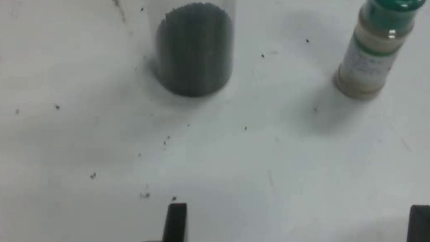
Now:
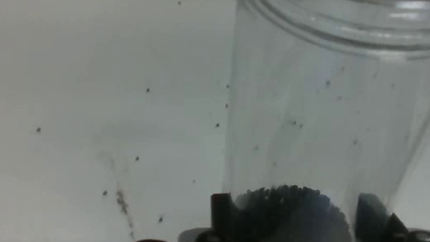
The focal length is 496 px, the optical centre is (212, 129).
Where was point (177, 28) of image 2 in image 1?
out of view
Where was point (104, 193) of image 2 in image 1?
out of view
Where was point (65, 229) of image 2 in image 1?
[79, 18]
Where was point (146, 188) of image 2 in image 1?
out of view
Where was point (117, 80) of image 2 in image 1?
out of view
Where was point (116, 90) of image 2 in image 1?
out of view
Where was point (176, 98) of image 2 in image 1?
out of view
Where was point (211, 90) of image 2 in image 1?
out of view
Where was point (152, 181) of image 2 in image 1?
out of view
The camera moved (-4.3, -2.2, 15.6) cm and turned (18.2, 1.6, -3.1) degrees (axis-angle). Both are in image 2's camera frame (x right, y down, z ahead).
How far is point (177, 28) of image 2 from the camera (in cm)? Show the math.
In image 1: out of view, so can't triangulate
Depth: about 47.1 cm
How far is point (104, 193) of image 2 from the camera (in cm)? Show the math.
In image 1: out of view, so can't triangulate
Depth: about 32.1 cm
